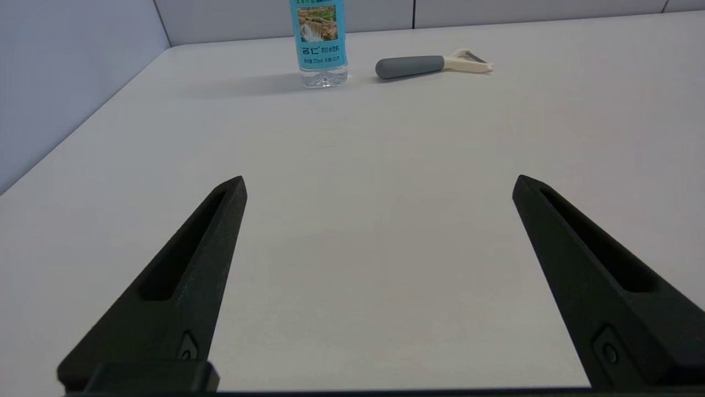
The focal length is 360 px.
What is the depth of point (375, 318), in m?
0.196
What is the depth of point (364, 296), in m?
0.207
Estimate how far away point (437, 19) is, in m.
0.585
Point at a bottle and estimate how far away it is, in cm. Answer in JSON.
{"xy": [316, 48], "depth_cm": 39.6}
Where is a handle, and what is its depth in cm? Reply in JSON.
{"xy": [392, 68], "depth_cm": 42.3}
